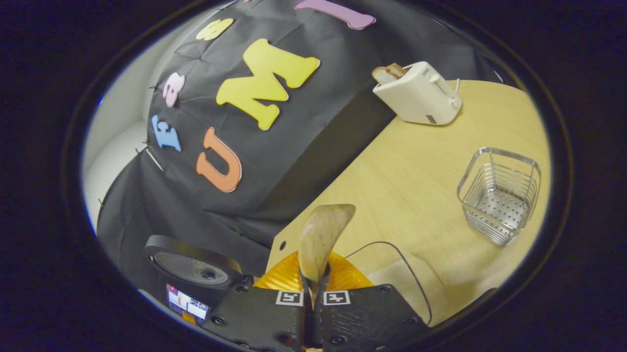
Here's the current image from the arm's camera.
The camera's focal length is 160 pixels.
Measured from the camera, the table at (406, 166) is 0.36 m away.
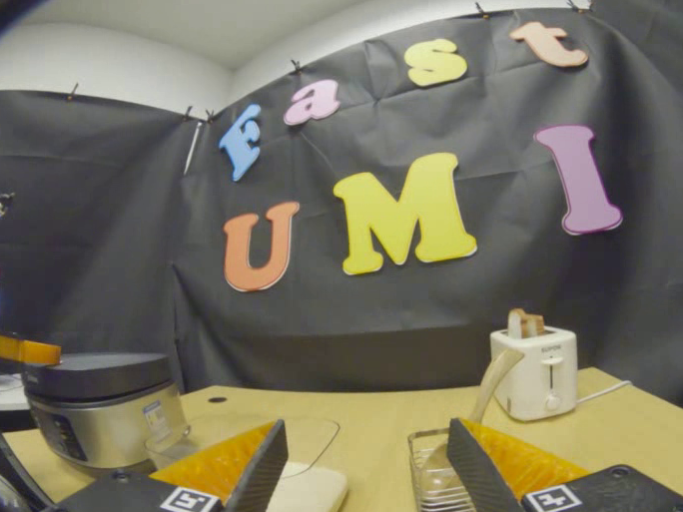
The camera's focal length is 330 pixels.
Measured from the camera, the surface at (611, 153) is 0.58 m away.
